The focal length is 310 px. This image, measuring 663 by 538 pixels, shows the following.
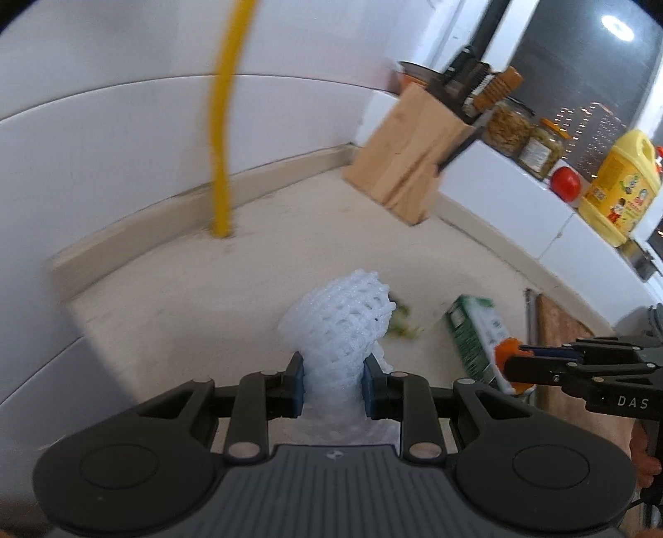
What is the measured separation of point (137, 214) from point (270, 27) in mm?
234

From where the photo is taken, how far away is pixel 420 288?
382mm

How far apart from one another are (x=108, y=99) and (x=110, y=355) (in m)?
0.197

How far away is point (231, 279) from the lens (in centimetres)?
28.9

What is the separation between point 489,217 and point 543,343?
0.274 metres

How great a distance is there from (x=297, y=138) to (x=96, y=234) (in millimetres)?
316

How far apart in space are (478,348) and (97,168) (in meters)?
0.393

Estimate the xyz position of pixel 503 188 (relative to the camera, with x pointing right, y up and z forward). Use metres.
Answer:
(0.319, 0.177, 0.500)

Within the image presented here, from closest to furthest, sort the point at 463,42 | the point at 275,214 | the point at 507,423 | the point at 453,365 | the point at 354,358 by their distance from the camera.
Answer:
1. the point at 507,423
2. the point at 354,358
3. the point at 453,365
4. the point at 275,214
5. the point at 463,42

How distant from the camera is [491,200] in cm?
52.4

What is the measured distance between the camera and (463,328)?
320 mm

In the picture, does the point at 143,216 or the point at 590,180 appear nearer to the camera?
the point at 143,216

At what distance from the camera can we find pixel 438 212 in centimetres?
57.1

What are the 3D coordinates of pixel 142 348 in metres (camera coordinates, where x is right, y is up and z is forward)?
(-0.149, -0.051, 0.206)

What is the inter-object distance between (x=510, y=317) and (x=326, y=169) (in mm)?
401

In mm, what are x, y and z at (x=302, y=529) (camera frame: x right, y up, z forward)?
(-5, -38, 37)

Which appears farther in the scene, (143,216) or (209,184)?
(209,184)

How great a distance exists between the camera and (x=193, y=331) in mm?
235

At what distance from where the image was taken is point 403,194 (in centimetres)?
48.2

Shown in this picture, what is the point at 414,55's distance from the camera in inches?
21.52

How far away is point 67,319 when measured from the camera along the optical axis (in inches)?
8.37

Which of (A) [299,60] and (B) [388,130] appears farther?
(B) [388,130]

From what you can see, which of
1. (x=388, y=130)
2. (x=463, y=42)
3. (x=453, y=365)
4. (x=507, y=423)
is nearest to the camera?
(x=507, y=423)
